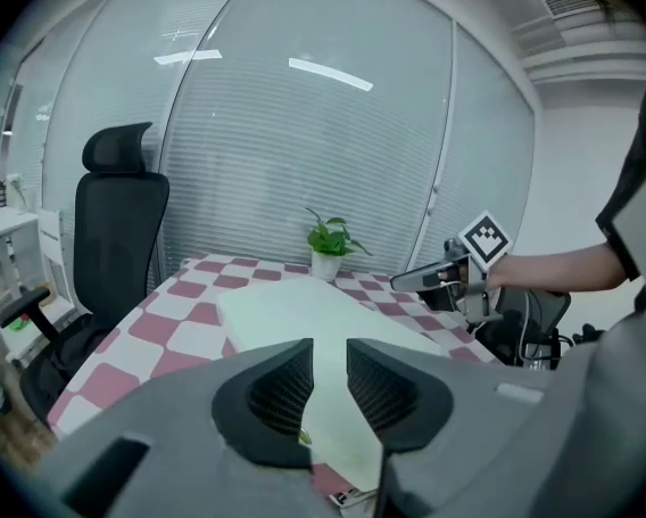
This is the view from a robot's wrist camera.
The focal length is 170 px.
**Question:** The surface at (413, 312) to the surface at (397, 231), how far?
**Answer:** about 37.7 centimetres

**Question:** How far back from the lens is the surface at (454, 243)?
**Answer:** about 24.9 centimetres

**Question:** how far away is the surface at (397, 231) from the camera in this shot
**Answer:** about 70.7 centimetres

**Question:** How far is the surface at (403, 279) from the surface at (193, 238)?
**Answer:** about 71.0 centimetres

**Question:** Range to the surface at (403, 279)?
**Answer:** about 24.5 centimetres

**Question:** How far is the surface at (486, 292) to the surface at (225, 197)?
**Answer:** about 73.8 centimetres

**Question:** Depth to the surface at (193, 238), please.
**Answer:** about 57.7 centimetres

